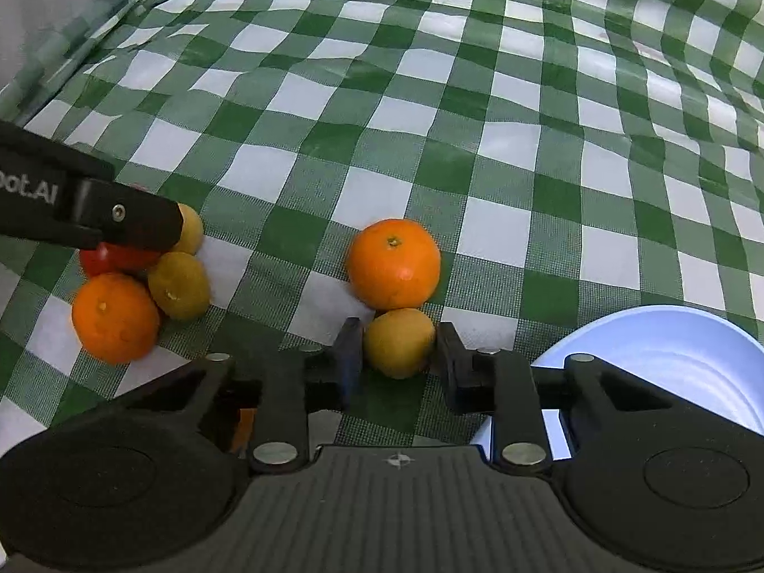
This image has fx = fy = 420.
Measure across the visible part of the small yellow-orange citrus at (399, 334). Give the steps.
Actual size ≈ 2.5 cm
Endpoints: (391, 378), (404, 308)
Size in the image = sqrt((404 - 391)^2 + (378 - 308)^2) = 71 px
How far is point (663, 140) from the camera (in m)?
0.247
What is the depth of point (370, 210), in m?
0.203
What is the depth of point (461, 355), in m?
0.110
